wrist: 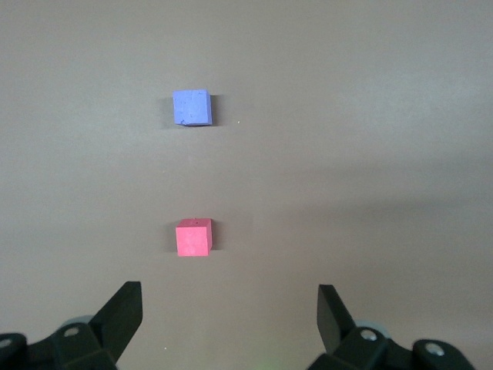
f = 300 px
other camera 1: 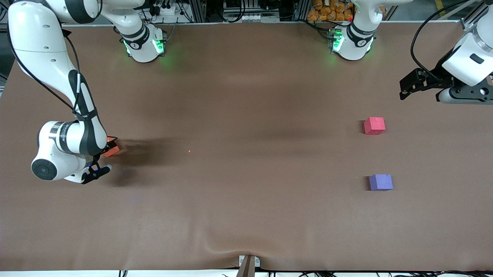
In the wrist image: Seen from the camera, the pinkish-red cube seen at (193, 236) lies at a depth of 575 mm.
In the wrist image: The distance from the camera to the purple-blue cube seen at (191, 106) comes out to 533 mm.
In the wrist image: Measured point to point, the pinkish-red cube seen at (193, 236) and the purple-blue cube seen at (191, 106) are 243 mm apart.
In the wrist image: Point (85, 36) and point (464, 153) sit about 789 mm from each other.
